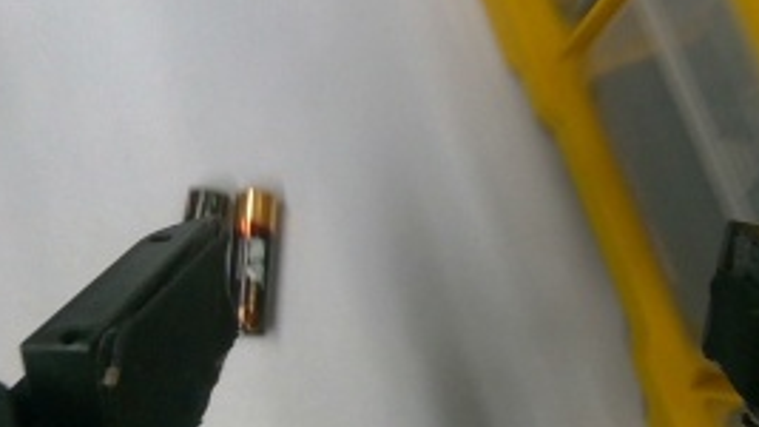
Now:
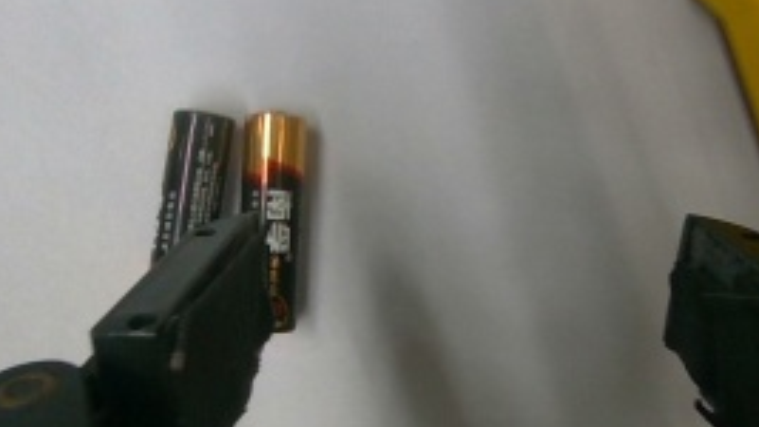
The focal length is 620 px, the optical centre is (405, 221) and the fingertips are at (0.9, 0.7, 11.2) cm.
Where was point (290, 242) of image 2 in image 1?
[263, 276]
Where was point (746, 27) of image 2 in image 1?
[563, 136]
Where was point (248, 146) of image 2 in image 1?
[238, 213]
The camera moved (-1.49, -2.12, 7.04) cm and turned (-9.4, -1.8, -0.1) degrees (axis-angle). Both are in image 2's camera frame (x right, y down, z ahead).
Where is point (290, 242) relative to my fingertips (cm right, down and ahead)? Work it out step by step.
Same point in image 1: (263, 276)
Lens distortion: small
Corrected for the turn = (263, 276) rotated by (9.4, 1.8, 0.1) degrees = (284, 174)
Parallax in y = 174 − 242 = -68 px
Pixels from centre = 174 − 221 = -47 px
Depth = (focal length × move down − pixels from centre × move ahead) / parallax = (620 × (-2.12) − (-47) × 7.04) / (-68) = (-1314.4 − (-330.88)) / (-68) = -983.52 / (-68) = 14.5 cm
Right of the camera = (x − centre x) × depth / focal length = (290 − 405) × 14.5 / 620 = -2.7 cm
Down from the camera = (y − centre y) × depth / focal length = (242 − 221) × 14.5 / 620 = 0.5 cm
From the fingertips = (right, down, depth) − fingertips = (-2.7, 0.5, 14.5) − (0.9, 0.7, 11.2) = (-3.6, -0.2, 3.3) cm
Between the fingers? no
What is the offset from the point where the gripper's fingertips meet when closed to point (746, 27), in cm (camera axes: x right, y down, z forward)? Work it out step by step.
Same point in image 1: (563, 136)
Lens distortion: small
Corrected for the turn = (563, 136) rotated by (9.4, 1.8, 0.1) degrees = (591, 28)
Parallax in x = 591 − 746 = -155 px
Pixels from centre = 591 − 405 = 186 px
Depth = (focal length × move right − pixels from centre × move ahead) / parallax = (620 × (-1.49) − 186 × 7.04) / (-155) = (-923.8 − 1309.44) / (-155) = -2233.24 / (-155) = 14.4 cm
Right of the camera = (x − centre x) × depth / focal length = (746 − 405) × 14.4 / 620 = 7.9 cm
Down from the camera = (y − centre y) × depth / focal length = (27 − 221) × 14.4 / 620 = -4.5 cm
From the fingertips = (right, down, depth) − fingertips = (7.9, -4.5, 14.4) − (0.9, 0.7, 11.2) = (7.0, -5.2, 3.2) cm
Between the fingers? no
